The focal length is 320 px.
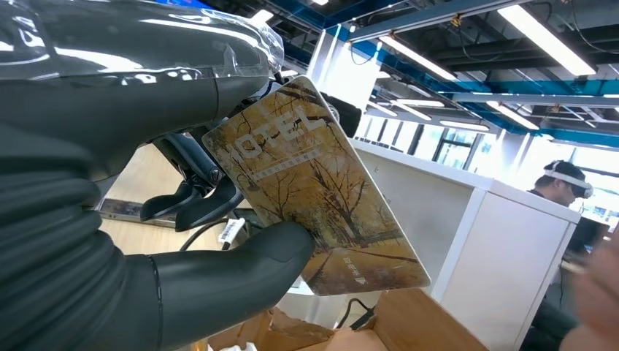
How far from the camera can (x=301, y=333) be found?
0.785 feet

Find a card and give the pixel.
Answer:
(321, 197)
